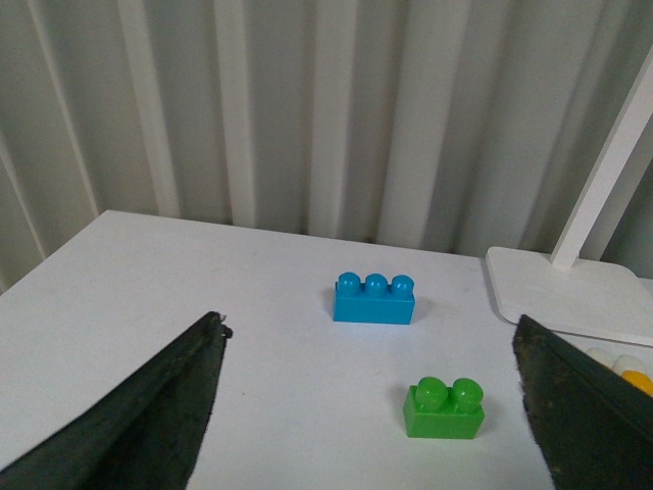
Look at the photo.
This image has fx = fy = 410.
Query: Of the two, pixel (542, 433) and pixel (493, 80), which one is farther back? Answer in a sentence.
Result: As for pixel (542, 433) and pixel (493, 80), the farther away is pixel (493, 80).
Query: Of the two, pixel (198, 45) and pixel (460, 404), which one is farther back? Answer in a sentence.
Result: As for pixel (198, 45) and pixel (460, 404), the farther away is pixel (198, 45).
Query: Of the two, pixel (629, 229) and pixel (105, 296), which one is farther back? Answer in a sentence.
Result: As for pixel (629, 229) and pixel (105, 296), the farther away is pixel (629, 229).
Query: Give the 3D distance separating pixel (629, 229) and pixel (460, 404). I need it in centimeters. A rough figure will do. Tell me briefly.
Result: Straight-line distance, pixel (629, 229) to pixel (460, 404): 53 centimetres.
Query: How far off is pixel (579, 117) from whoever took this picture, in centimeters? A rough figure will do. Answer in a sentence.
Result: The distance between the camera and pixel (579, 117) comes out to 60 centimetres.
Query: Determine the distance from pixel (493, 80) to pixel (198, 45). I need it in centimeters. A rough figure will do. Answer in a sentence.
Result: Measured point to point, pixel (493, 80) and pixel (198, 45) are 44 centimetres apart.
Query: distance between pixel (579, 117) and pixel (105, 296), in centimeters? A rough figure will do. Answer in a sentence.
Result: The distance of pixel (579, 117) from pixel (105, 296) is about 71 centimetres.
